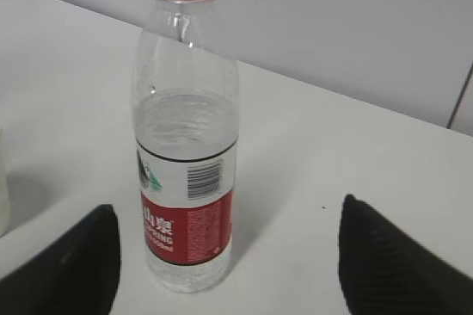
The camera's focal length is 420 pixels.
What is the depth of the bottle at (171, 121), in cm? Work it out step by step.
Physical span ≈ 5.8 cm
Edges: (133, 122), (238, 120)
Span in pixels = √((238 − 133)² + (122 − 120)²) = 105 px
Distance = focal length × physical span ÷ span in pixels = 420 × 5.8 ÷ 105 = 23.2 cm
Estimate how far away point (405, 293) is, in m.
0.08
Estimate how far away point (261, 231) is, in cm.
35.4
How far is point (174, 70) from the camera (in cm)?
20.9
